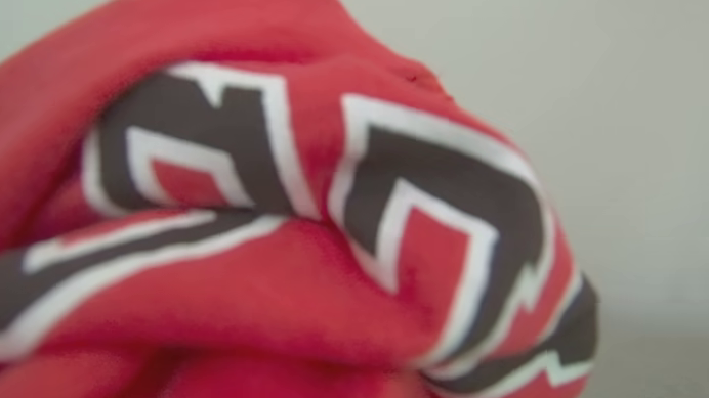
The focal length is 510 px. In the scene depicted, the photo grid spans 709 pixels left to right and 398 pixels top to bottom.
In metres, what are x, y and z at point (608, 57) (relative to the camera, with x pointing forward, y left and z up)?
(0.649, -0.319, 0.179)

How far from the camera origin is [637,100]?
68.4cm

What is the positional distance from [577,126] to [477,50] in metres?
0.18

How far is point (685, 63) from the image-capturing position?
677 mm

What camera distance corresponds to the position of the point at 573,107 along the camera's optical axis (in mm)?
667

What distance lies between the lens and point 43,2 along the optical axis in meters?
0.48

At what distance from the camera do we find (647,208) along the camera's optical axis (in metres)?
0.76

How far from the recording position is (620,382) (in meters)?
0.45

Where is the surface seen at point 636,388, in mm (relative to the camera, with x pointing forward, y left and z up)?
(448, -242, -163)

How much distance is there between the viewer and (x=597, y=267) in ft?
2.57

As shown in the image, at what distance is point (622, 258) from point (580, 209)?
128 millimetres

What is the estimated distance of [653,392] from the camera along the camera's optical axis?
0.45 m

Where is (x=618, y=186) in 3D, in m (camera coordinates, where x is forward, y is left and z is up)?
(0.732, -0.371, 0.018)

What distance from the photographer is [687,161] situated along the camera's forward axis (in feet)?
2.43

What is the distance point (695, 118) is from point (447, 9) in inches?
15.79
